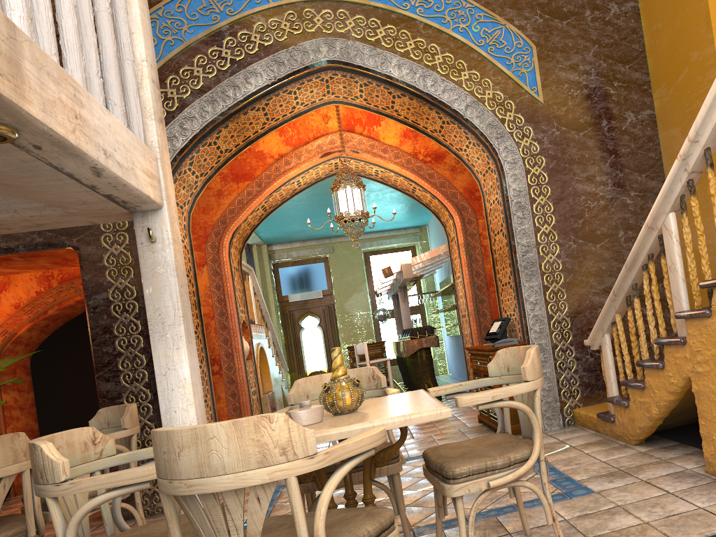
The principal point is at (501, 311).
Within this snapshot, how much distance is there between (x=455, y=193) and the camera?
996cm

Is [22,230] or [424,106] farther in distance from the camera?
[424,106]

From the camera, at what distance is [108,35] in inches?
141

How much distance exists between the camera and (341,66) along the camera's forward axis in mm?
6506

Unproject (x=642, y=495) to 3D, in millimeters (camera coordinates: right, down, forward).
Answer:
(980, 1255, 4058)

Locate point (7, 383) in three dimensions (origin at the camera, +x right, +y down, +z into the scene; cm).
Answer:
(-701, 103, 847)

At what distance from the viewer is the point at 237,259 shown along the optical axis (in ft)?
32.2

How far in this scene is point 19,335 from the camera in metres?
8.41

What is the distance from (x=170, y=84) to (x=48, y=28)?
145 inches

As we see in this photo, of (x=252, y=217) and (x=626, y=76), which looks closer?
(x=626, y=76)

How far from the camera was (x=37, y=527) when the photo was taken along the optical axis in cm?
332

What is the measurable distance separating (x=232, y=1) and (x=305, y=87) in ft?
3.48

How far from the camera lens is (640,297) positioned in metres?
7.18

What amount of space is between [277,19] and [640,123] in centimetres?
428

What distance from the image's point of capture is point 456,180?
32.7 feet

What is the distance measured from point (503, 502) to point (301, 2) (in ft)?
18.4

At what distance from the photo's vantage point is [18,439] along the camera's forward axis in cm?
320

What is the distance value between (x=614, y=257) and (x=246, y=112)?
14.6ft

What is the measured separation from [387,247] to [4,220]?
13.8 m

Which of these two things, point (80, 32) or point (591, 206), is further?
point (591, 206)

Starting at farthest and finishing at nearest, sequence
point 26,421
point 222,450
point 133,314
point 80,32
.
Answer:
point 26,421 > point 133,314 > point 80,32 > point 222,450

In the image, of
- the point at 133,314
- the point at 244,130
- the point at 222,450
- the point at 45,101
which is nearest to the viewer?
the point at 222,450

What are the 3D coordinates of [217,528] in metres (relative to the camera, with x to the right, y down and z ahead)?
(-0.91, 0.71, 1.94)
